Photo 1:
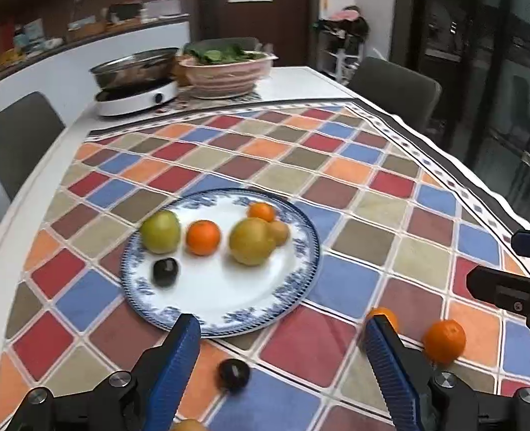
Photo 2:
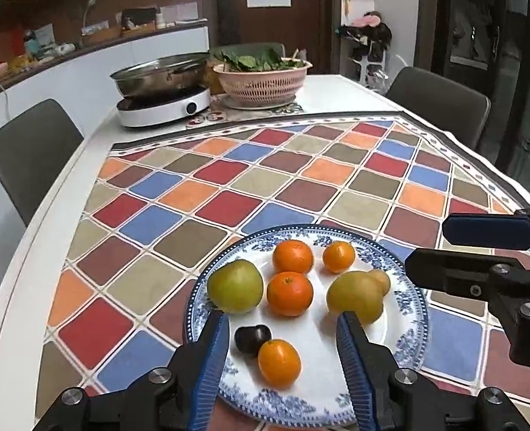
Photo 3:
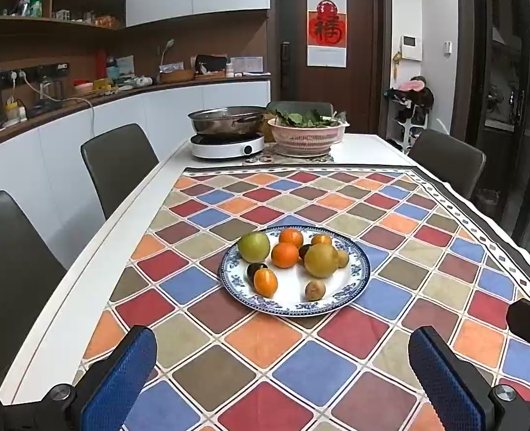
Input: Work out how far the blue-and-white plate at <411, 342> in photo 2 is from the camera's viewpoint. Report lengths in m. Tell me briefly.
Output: Close to 0.219 meters.
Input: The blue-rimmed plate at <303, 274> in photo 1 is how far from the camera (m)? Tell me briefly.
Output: Roughly 0.294 meters from the viewpoint.
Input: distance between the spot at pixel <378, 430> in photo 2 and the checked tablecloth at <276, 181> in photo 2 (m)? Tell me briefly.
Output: Approximately 0.404 meters.
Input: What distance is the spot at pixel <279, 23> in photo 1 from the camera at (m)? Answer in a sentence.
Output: It's 2.096 meters away.
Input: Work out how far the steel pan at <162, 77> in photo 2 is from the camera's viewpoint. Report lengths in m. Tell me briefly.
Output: About 0.621 meters from the camera.
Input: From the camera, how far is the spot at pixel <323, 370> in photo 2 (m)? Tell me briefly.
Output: Maybe 0.216 meters.
